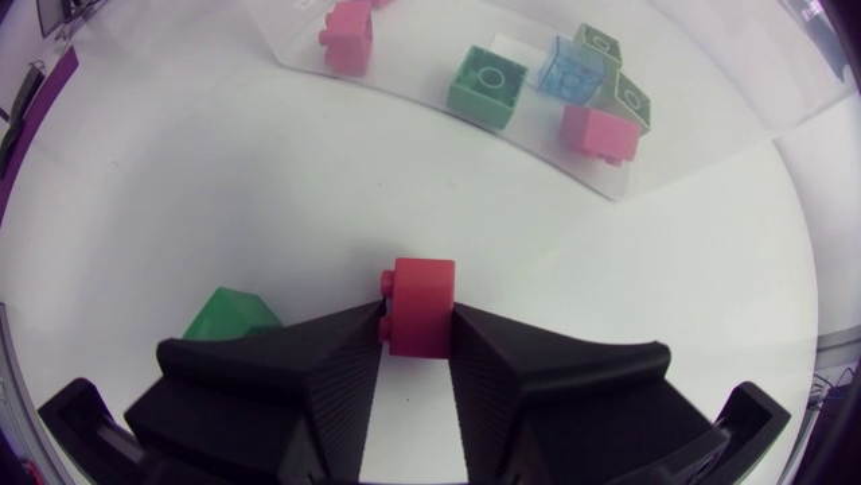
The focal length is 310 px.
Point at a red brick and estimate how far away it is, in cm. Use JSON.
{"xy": [420, 309], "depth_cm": 9.5}
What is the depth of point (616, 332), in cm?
12.4
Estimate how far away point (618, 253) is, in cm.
13.6
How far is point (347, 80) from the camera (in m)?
0.154
